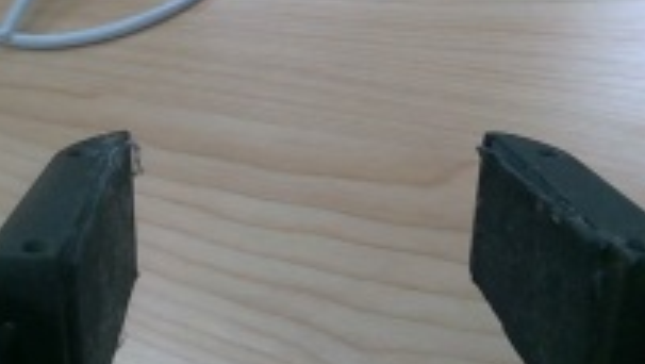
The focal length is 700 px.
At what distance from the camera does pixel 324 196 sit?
202mm

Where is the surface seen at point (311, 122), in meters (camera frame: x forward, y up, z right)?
(0.223, 0.019, -0.004)

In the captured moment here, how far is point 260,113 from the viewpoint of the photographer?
22.9 cm

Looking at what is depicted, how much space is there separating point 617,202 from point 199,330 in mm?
119

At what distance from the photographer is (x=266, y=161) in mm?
214

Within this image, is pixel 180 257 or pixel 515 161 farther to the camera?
pixel 180 257

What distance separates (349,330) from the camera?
0.17m

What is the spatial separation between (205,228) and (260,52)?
0.08 m

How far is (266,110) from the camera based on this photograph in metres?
0.23

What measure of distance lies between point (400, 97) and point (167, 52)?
0.303 ft

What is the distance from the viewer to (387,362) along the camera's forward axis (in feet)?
0.55

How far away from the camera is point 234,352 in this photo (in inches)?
6.75

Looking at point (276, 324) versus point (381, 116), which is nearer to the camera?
point (276, 324)

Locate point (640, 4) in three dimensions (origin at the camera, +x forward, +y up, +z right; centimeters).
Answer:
(24.4, 6.0, 10.7)

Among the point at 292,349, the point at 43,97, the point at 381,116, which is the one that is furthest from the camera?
the point at 43,97

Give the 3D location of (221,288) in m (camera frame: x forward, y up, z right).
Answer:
(0.184, -0.028, -0.027)

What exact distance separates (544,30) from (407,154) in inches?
2.89

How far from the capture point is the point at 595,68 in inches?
8.88

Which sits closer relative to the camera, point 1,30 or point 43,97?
point 43,97

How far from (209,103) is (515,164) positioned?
6.18 inches

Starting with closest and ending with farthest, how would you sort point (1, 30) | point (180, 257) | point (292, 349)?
1. point (292, 349)
2. point (180, 257)
3. point (1, 30)

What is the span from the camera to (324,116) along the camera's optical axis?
22.5cm
